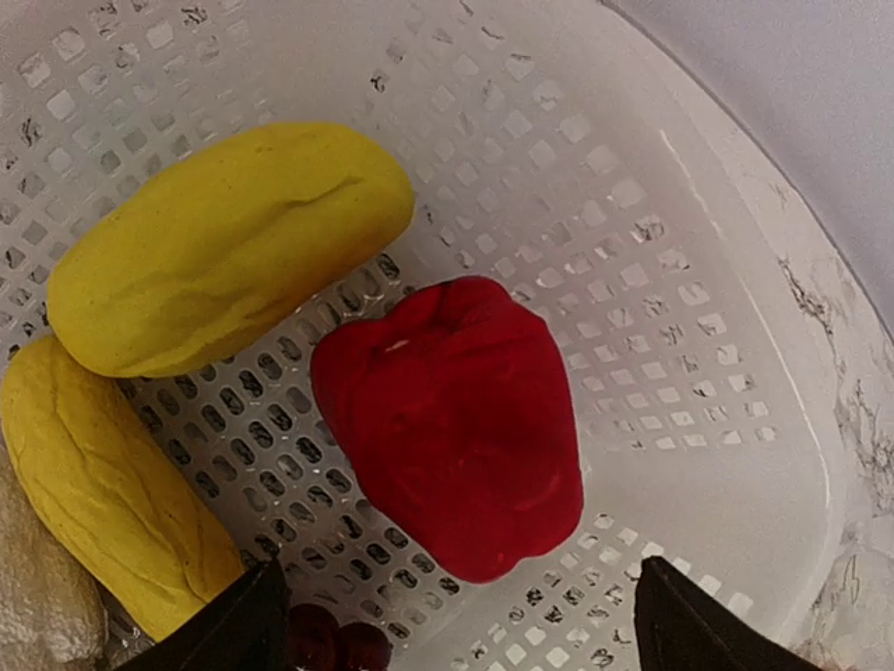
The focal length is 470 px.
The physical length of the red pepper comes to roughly 0.088 m.
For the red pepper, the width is 0.060 m.
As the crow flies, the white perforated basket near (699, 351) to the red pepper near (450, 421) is 0.076 m.
